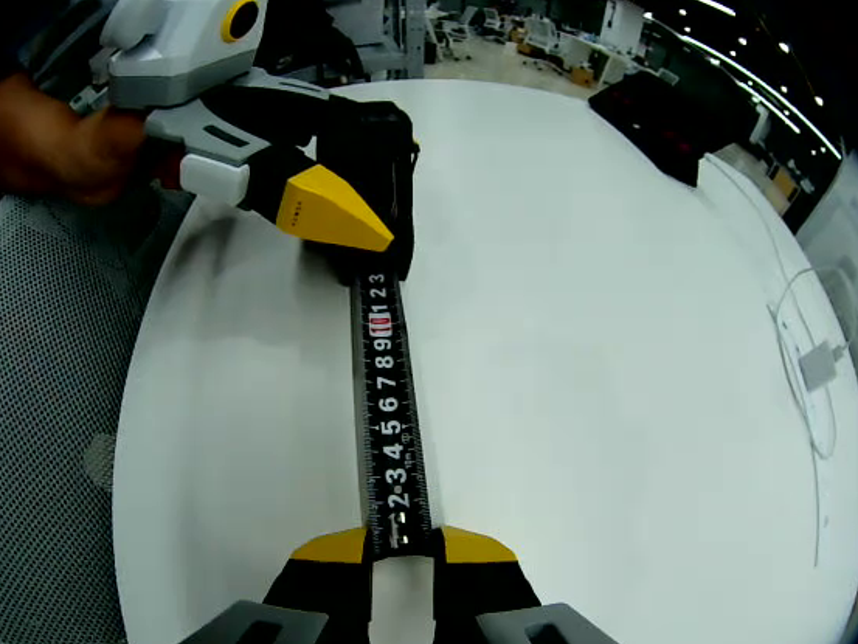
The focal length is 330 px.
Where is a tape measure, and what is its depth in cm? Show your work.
Location: (391, 455)
Edges: (357, 417), (415, 411)
Size in pixels = √((415 − 357)² + (417 − 411)²) = 58 px
Real size ≈ 2.2 cm
Depth = focal length × real size ÷ size in pixels = 330 × 2.2 ÷ 58 = 12.5 cm
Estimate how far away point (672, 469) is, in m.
0.131
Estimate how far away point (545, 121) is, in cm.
28.2
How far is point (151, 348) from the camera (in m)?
0.167
